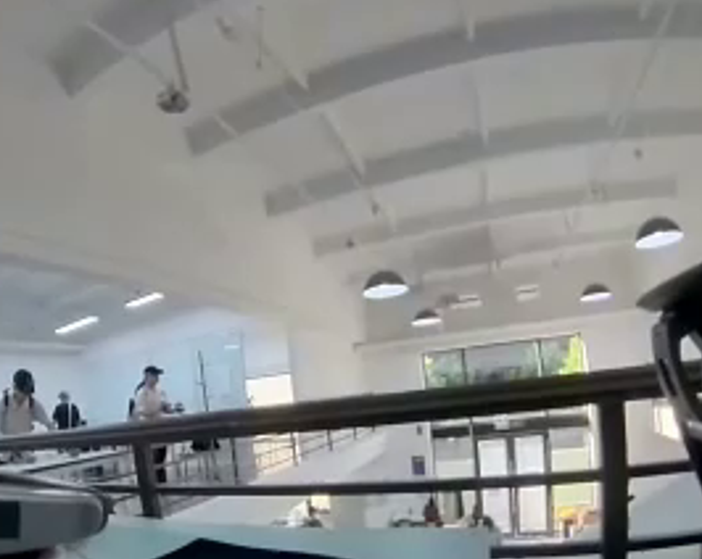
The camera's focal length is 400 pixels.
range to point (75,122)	2.9 metres
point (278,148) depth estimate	4.3 metres
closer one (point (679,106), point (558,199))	Point (679,106)
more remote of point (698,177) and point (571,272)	Point (571,272)
